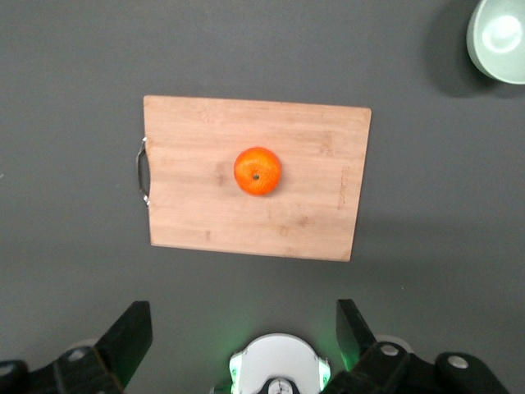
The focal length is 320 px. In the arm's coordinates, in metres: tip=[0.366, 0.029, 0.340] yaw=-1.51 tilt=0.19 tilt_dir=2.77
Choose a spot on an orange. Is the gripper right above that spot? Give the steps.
Orange: pixel (257, 166)
Going straight down, the gripper lands at: (273, 191)
Offset right in the image ≈ -0.020 m
Offset up in the image ≈ 0.037 m
Image right, in the arm's axes = (cos(yaw), sin(yaw)) = (cos(-1.51), sin(-1.51)) = (0.061, -0.998)
Image up, in the arm's axes = (-sin(yaw), cos(yaw)) = (0.998, 0.061)
Move = offset right * image right + offset up * image up = -0.020 * (0.061, -0.998) + 0.037 * (0.998, 0.061) = (0.036, 0.022) m
Goal = tip + move = (0.366, 0.029) + (0.036, 0.022) = (0.402, 0.051) m
Length of the move = sqrt(0.036^2 + 0.022^2) = 0.042 m
Lined up (within 0.02 m)? 0.042 >= 0.02, so no
